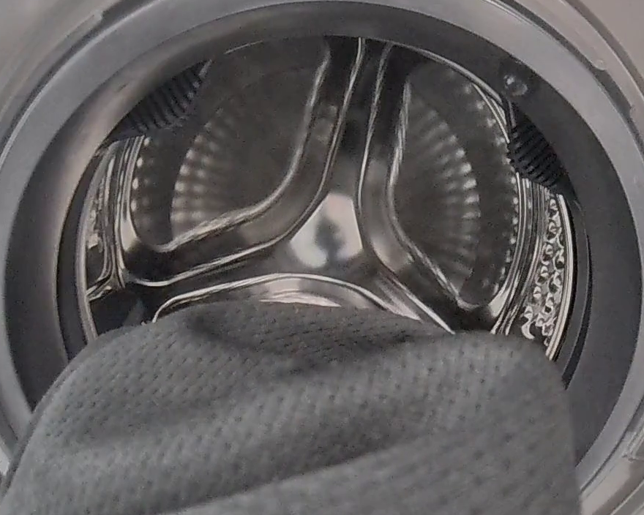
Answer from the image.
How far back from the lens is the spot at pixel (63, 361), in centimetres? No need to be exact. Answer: About 18cm.
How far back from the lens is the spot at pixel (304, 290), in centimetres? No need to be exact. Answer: About 44cm.
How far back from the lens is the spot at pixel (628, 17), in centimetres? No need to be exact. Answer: About 10cm.
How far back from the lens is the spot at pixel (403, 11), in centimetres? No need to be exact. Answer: About 11cm.
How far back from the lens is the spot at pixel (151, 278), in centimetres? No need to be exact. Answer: About 44cm.
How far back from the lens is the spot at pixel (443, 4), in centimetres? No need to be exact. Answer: About 10cm.
